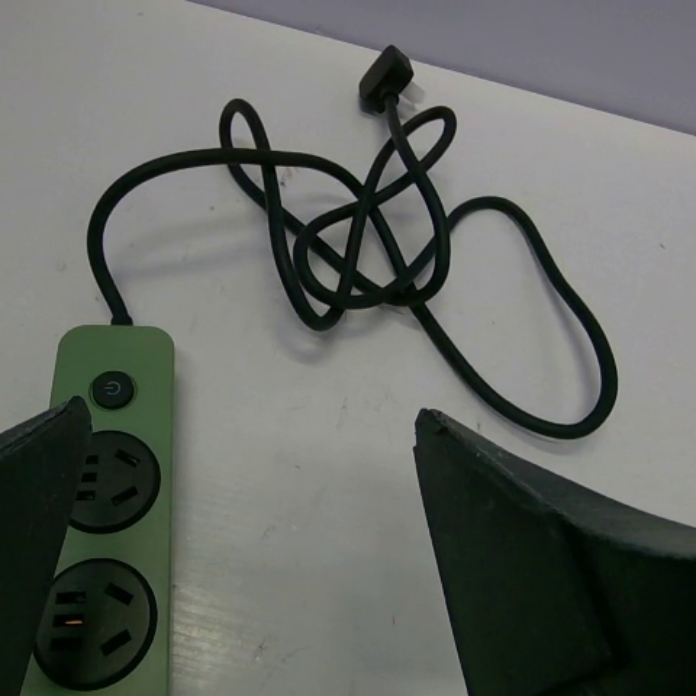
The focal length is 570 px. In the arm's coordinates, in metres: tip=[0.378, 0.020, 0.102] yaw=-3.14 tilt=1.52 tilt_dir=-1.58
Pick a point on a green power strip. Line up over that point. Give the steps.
Green power strip: pixel (106, 627)
Spot straight below the gripper: (223, 530)
Offset right in the picture ≈ -0.035 m
Offset up in the picture ≈ -0.041 m
Picture right, in the arm's axes = (cos(yaw), sin(yaw)) = (cos(-3.14), sin(-3.14)) = (-1.000, -0.002)
Picture up, in the arm's axes = (-sin(yaw), cos(yaw)) = (0.002, -1.000)
Move = offset right · picture right + offset up · picture up = -0.035 · (-1.000, -0.002) + (-0.041) · (0.002, -1.000) = (0.035, 0.041) m
New position = tip + move = (0.378, 0.020) + (0.035, 0.041) = (0.413, 0.061) m
Length of the move = √(0.035² + 0.041²) = 0.054 m
Already lined up (within 0.02 m)? 0.054 ≥ 0.02, so no
